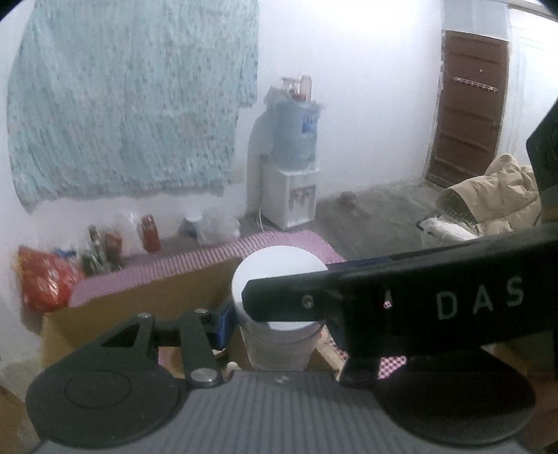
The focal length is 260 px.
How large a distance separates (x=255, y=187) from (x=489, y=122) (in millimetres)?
2448

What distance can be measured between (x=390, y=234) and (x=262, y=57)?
1377 millimetres

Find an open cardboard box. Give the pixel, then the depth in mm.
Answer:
[140,300], 318 mm

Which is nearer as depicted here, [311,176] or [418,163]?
[311,176]

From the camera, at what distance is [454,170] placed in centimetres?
234.4

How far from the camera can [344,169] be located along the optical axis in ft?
6.29

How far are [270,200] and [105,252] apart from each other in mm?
1023

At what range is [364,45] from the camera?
57.55 inches

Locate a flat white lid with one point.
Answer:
(279, 272)

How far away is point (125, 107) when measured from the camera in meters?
0.98

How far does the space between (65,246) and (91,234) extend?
7.54 inches

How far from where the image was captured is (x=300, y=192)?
4.927 feet

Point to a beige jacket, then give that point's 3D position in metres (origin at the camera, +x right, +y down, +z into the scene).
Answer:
(499, 196), at (0.678, -0.136, 0.588)

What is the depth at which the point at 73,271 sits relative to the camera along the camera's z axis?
84.7cm

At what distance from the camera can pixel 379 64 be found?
5.263 feet

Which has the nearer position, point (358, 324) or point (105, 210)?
point (358, 324)

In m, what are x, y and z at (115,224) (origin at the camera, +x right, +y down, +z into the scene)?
(-0.908, -0.084, 1.214)

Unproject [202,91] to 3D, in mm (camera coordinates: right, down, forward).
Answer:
(-413, -774, 1152)

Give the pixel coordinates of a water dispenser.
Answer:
(293, 196)

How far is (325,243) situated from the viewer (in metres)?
0.59

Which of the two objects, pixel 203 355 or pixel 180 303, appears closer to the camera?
pixel 203 355
